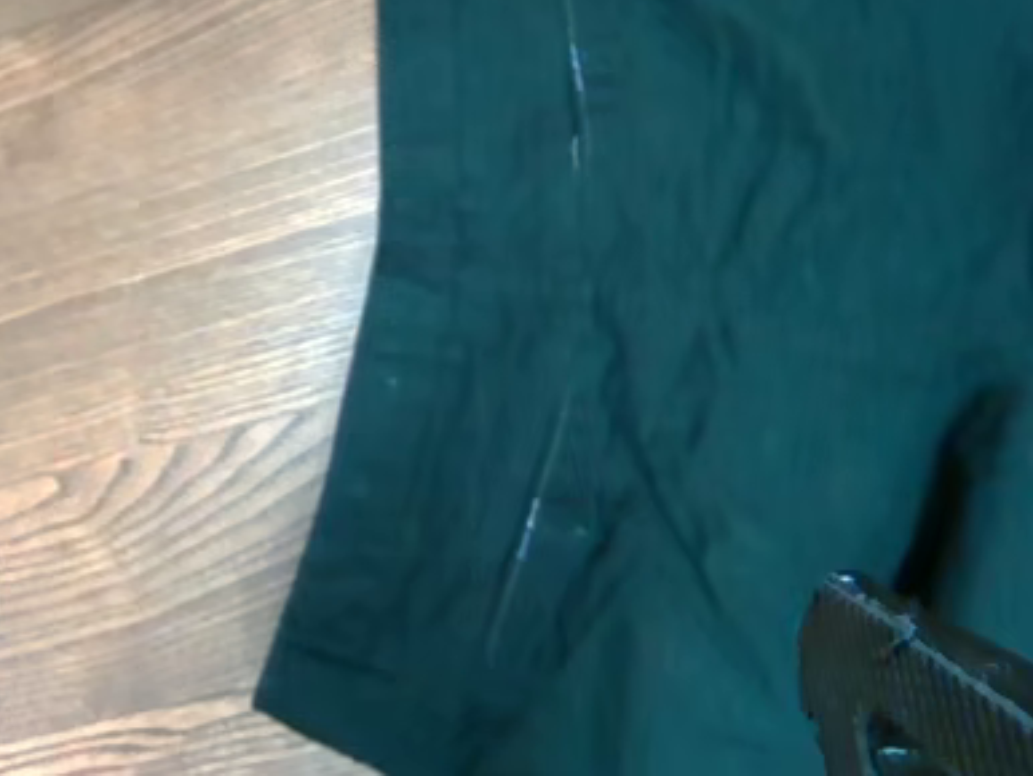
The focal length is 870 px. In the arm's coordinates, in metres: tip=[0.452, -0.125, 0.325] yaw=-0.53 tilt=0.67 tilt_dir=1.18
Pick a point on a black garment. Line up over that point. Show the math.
Black garment: pixel (809, 322)
Going straight down, the gripper lands at: (472, 510)
Gap right in the picture ≈ 0.159 m
Gap up in the picture ≈ 0.087 m
Picture right, in the arm's axes = (cos(yaw), sin(yaw)) = (cos(-0.53), sin(-0.53)) = (0.863, -0.506)
Picture up, in the arm's axes = (-sin(yaw), cos(yaw)) = (0.506, 0.863)
Move = gap right * picture right + gap up * picture up = 0.159 * (0.863, -0.506) + 0.087 * (0.506, 0.863) = (0.181, -0.005) m
Target = tip + move = (0.452, -0.125) + (0.181, -0.005) = (0.633, -0.130) m
Length of the move = sqrt(0.181^2 + (-0.005)^2) = 0.181 m
Lined up before moving (within 0.02 m)? 0.181 >= 0.02, so no
